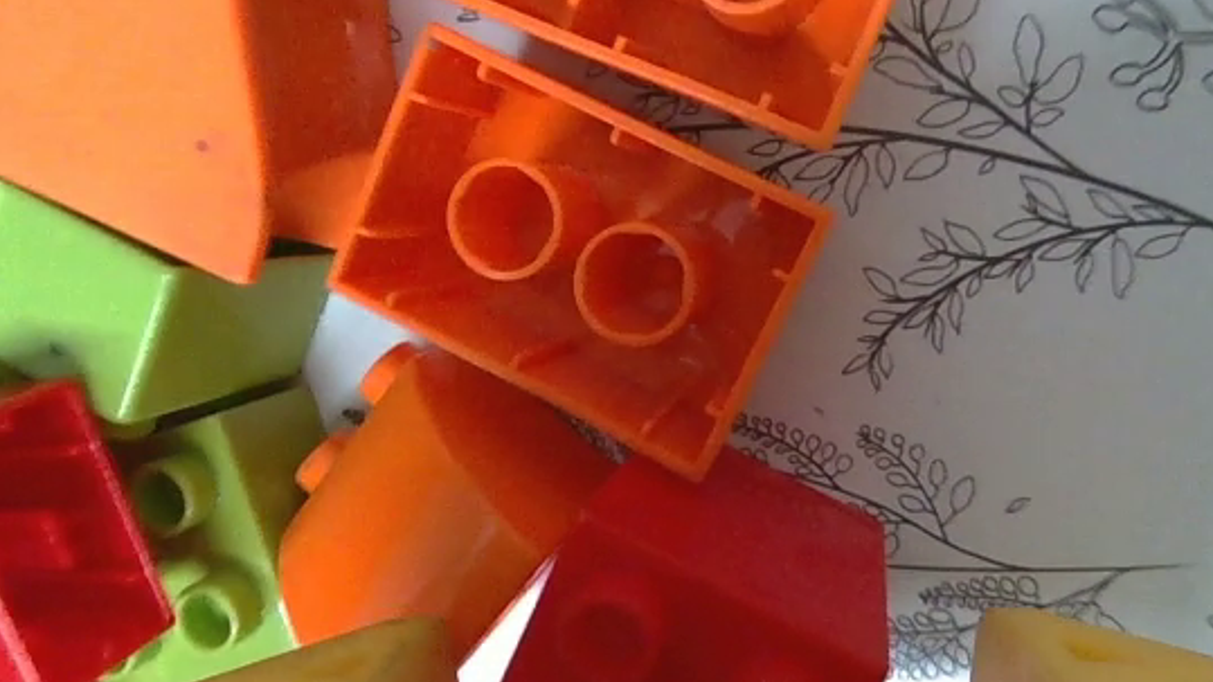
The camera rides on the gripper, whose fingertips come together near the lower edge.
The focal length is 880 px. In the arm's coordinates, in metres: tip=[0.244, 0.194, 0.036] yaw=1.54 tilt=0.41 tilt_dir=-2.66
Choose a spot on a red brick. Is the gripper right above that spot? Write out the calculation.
Red brick: at (687, 669)
Going straight down, the gripper lands at: (715, 653)
Error right in the image ≈ 0.000 m
Error up in the image ≈ 0.005 m
Image right, in the arm's axes = (cos(yaw), sin(yaw)) = (cos(1.54), sin(1.54)) = (0.031, 1.000)
Image up, in the arm's axes = (-sin(yaw), cos(yaw)) = (-1.000, 0.031)
Move = error right * image right + error up * image up = 0.000 * (0.031, 1.000) + 0.005 * (-1.000, 0.031) = (-0.005, 0.000) m
Target = tip + move = (0.244, 0.194) + (-0.005, 0.000) = (0.239, 0.194) m
Length of the move = sqrt((-0.005)^2 + 0.000^2) = 0.005 m
Lined up (within 0.02 m)? 0.005 < 0.02, so yes
